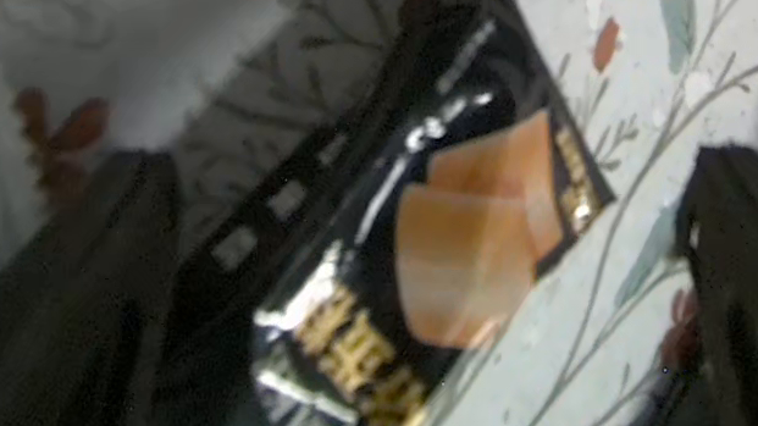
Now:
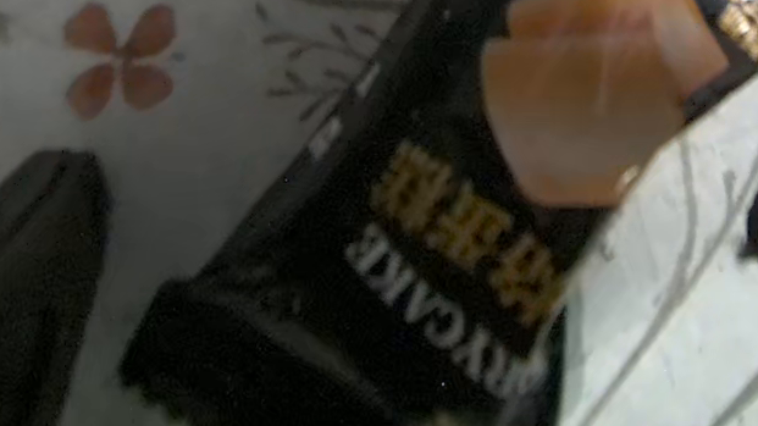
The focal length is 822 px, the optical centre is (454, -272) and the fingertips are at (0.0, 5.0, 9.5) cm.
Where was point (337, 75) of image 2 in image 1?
[237, 187]
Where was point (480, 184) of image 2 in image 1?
[374, 316]
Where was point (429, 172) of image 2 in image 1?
[335, 300]
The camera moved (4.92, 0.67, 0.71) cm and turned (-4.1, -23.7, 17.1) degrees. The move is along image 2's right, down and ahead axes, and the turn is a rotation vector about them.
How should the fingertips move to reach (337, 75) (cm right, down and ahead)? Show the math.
In image 1: (237, 187)
Lens distortion: small
Without the rotation = (237, 187) rotated by (4.1, 23.7, -17.1) degrees = (712, 109)
Parallax in x = 712 − 337 = 375 px
Pixels from centre = 712 − 454 = 258 px
Depth = (focal length × move right − pixels from centre × move ahead) / parallax = (822 × 4.92 − 258 × 0.71) / 375 = (4044.24 − 183.18) / 375 = 3861.06 / 375 = 10.3 cm
Right of the camera ≈ -1.5 cm
Down from the camera ≈ 4.1 cm
Offset = (right, down, depth) − fingertips = (-1.5, 4.1, 10.3) − (0.0, 5.0, 9.5) = (-1.5, -0.9, 0.8) cm
Between the fingers? maybe
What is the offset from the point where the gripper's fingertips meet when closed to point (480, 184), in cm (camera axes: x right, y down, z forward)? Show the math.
In image 1: (374, 316)
Lens distortion: small
Without the rotation = (374, 316) rotated by (4.1, 23.7, -17.1) degrees = (895, 225)
Parallax in x = 895 − 480 = 415 px
Pixels from centre = 895 − 454 = 441 px
Depth = (focal length × move right − pixels from centre × move ahead) / parallax = (822 × 4.92 − 441 × 0.71) / 415 = (4044.24 − 313.11) / 415 = 3731.13 / 415 = 9.0 cm
Right of the camera ≈ 0.3 cm
Down from the camera ≈ 4.7 cm
Offset = (right, down, depth) − fingertips = (0.3, 4.7, 9.0) − (0.0, 5.0, 9.5) = (0.3, -0.3, -0.5) cm
Between the fingers? yes
